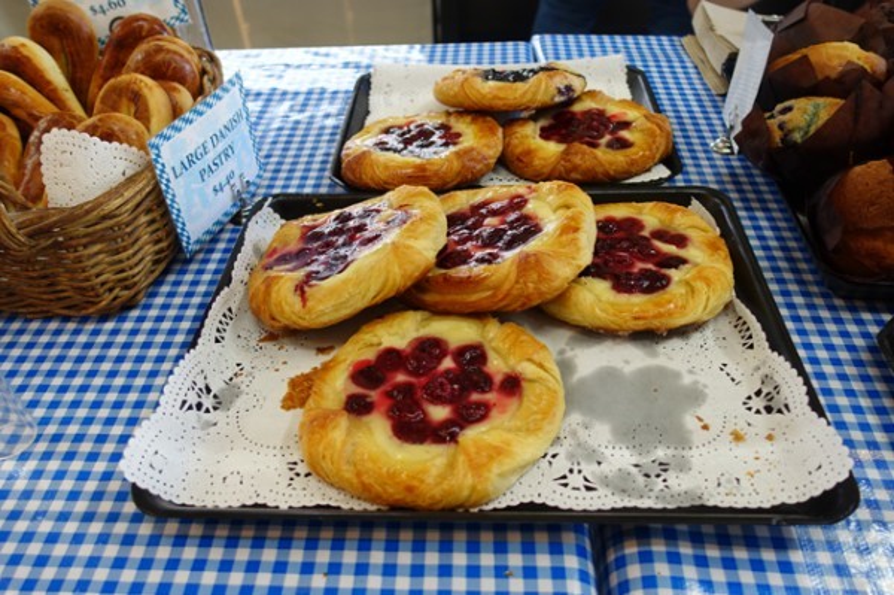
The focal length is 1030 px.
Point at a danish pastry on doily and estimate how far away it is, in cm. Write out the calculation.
Pixel: (429, 409)
Opposite edges: (298, 430), (563, 394)
Apparent size = sqrt((563 - 298)**2 + (430 - 394)**2) = 267 px
Physical size ~ 14.9 cm
Depth = focal length * physical size / apparent size = 1030 * 14.9 / 267 = 57.5 cm
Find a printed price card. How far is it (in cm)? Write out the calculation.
Pixel: (207, 164)
Opposite edges: (186, 255), (234, 75)
Apparent size = sqrt((234 - 186)**2 + (255 - 75)**2) = 186 px
Physical size ~ 13.1 cm
Depth = focal length * physical size / apparent size = 1030 * 13.1 / 186 = 72.5 cm
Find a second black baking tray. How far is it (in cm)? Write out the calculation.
Pixel: (638, 515)
Opposite edges: (131, 491), (811, 383)
Apparent size = sqrt((811 - 131)**2 + (491 - 383)**2) = 689 px
Physical size ~ 36.7 cm
Depth = focal length * physical size / apparent size = 1030 * 36.7 / 689 = 54.9 cm
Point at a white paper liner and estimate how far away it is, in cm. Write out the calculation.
Pixel: (593, 458)
Opposite edges: (158, 404), (832, 428)
Apparent size = sqrt((832 - 158)**2 + (428 - 404)**2) = 674 px
Physical size ~ 38.5 cm
Depth = focal length * physical size / apparent size = 1030 * 38.5 / 674 = 58.8 cm
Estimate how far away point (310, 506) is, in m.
0.55
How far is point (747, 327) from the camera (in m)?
0.64
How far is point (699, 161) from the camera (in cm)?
83.2
